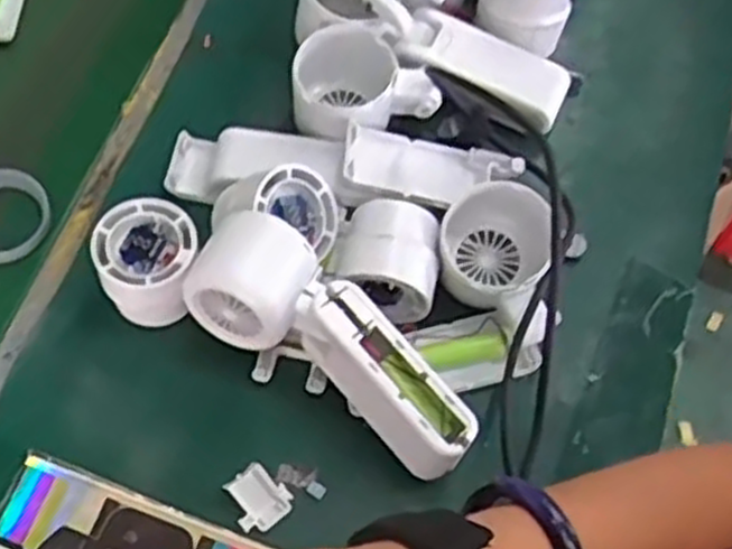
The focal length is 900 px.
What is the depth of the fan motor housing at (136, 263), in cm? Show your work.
Endpoints: (143, 197), (143, 328)
True size ≈ 7.1 cm
Size in the image = 328 - 197 = 131 px
Distance = focal length * true size / size in the image = 900 * 7.1 / 131 = 48.8 cm
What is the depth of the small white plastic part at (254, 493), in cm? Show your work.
Endpoints: (237, 474), (277, 523)
True size ≈ 3.2 cm
Size in the image = sqrt((277 - 237)^2 + (523 - 474)^2) = 63 px
Distance = focal length * true size / size in the image = 900 * 3.2 / 63 = 45.7 cm
